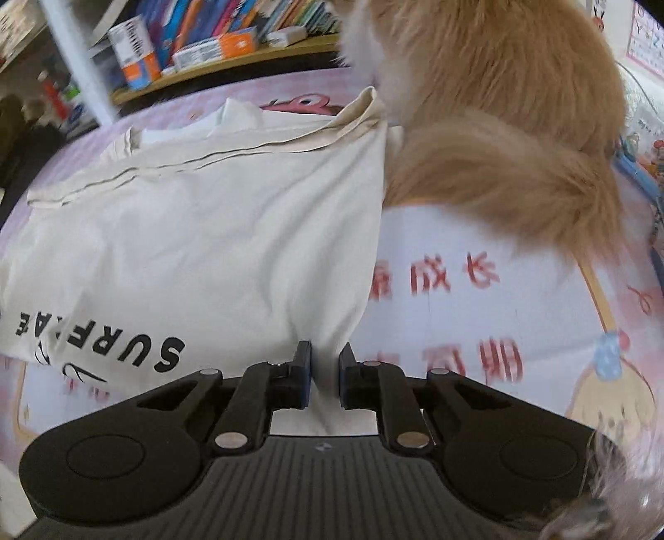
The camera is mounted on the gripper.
1. Nearer to camera: pixel column 555, row 117, or pixel column 121, row 115?
A. pixel column 555, row 117
B. pixel column 121, row 115
A. pixel column 555, row 117
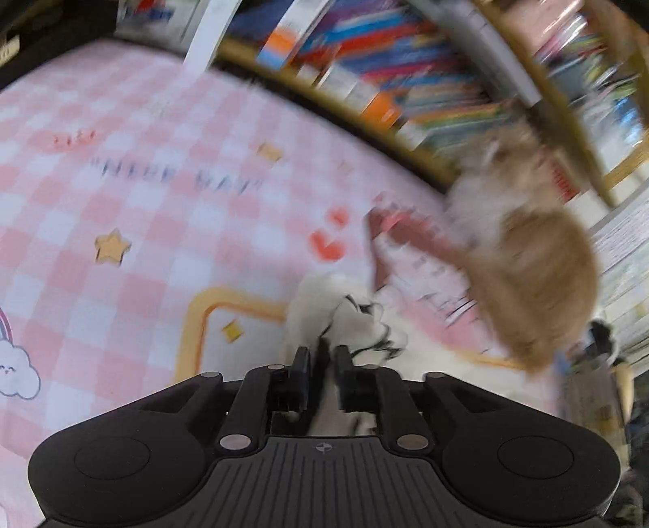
2. Nearer to camera: pixel column 204, row 420, or pixel column 101, row 345?
A. pixel column 101, row 345
B. pixel column 204, row 420
B. pixel column 204, row 420
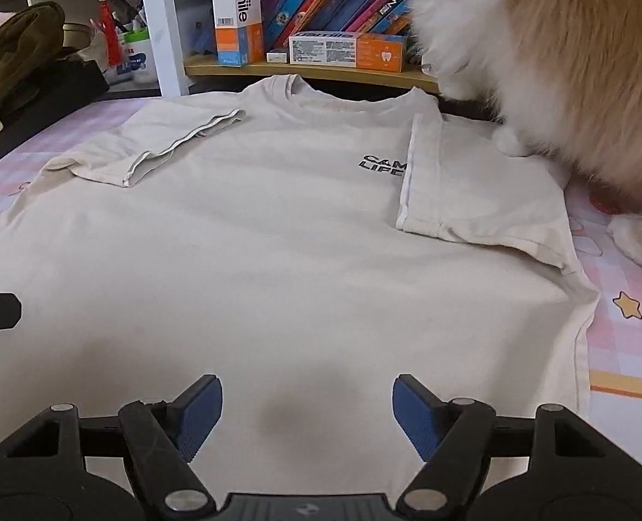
3. Nearer to camera: pixel column 257, row 203, or pixel column 304, row 153?
A. pixel column 257, row 203
B. pixel column 304, row 153
A. pixel column 257, row 203
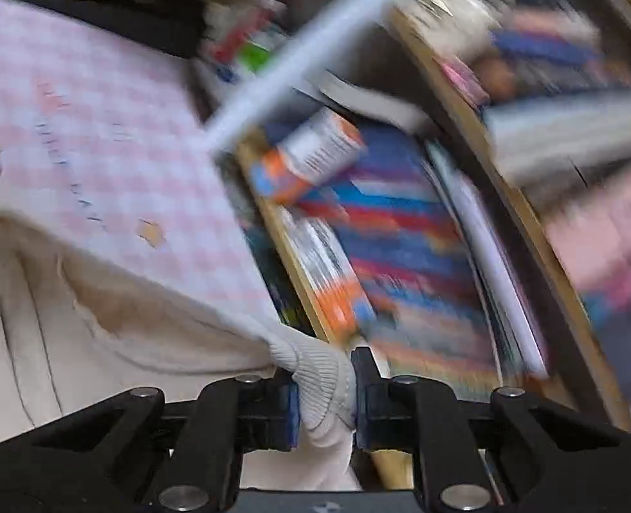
4. Nearer to camera: pixel column 235, row 4, or pixel column 585, row 295?
A. pixel column 235, row 4
B. pixel column 585, row 295
B. pixel column 585, row 295
